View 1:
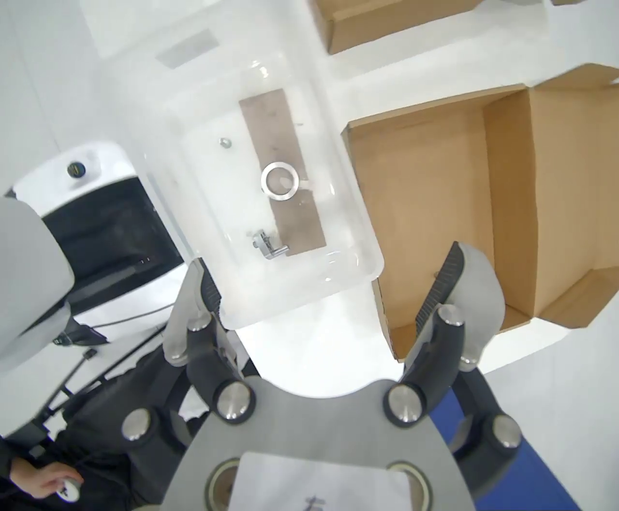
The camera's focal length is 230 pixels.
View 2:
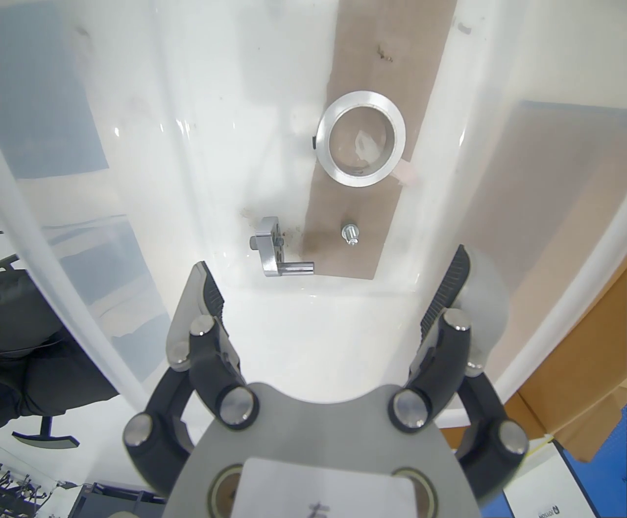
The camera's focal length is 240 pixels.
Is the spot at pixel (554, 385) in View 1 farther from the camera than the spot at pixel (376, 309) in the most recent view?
yes

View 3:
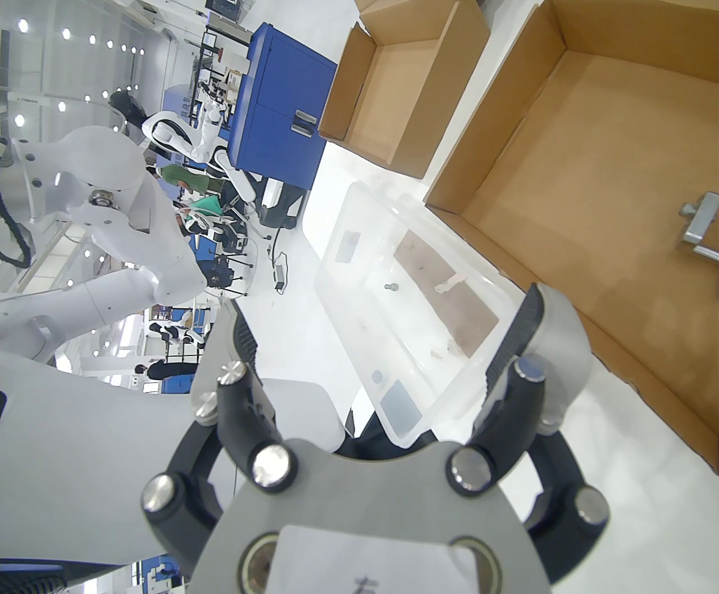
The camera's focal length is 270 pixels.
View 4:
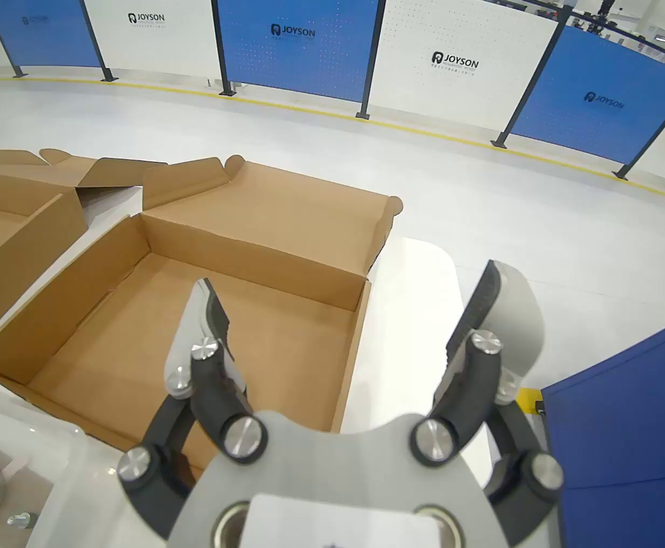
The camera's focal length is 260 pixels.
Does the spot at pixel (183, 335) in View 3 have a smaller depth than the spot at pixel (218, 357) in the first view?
no

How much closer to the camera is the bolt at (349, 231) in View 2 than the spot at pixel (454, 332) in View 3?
18.0 cm

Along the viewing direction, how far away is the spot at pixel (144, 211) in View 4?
32.9 cm

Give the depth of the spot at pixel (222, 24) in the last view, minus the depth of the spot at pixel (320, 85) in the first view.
198.0 cm

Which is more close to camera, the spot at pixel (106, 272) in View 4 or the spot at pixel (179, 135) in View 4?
the spot at pixel (106, 272) in View 4

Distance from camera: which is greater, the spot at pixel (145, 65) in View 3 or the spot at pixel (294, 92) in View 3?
the spot at pixel (145, 65) in View 3

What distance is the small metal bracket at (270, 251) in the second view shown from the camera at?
14.9 cm

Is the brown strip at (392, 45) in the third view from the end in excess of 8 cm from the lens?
yes

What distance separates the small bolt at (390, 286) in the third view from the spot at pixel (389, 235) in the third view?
8.8 cm

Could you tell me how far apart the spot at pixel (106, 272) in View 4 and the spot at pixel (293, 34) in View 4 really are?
298.0 cm

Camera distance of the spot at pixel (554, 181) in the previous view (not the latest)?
26.3 cm

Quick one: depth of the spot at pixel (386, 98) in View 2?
11.9 cm

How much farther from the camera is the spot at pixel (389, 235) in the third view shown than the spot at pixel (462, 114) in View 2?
32.6 cm

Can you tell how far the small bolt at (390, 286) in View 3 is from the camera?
44.2 cm

